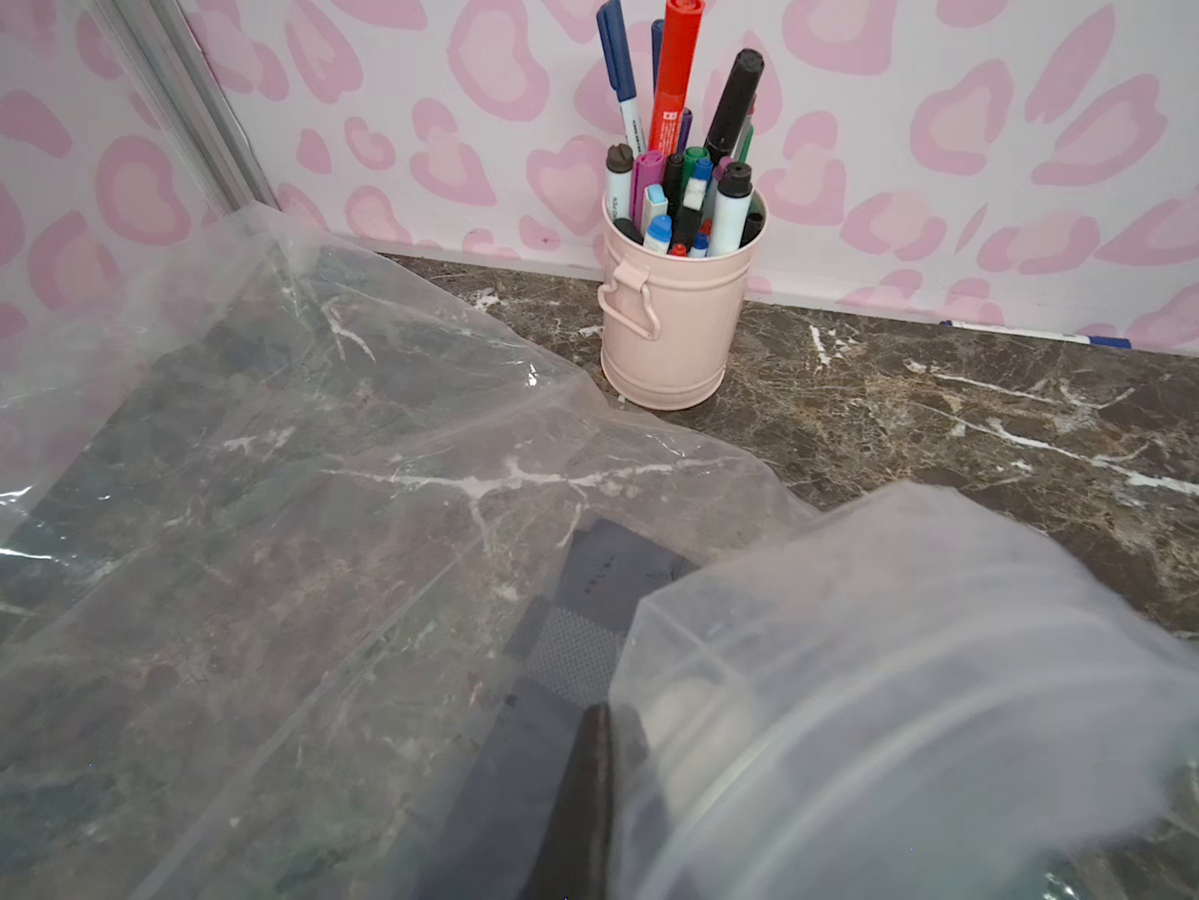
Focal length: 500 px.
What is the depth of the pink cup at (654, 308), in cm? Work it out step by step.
True size ≈ 8.3 cm
Endpoints: (601, 308), (740, 308)
Size in pixels = 740 − 601 = 139 px
Distance = focal length × true size / size in pixels = 500 × 8.3 / 139 = 29.9 cm
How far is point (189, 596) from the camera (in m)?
0.273
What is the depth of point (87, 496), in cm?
30.4
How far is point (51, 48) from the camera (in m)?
0.311
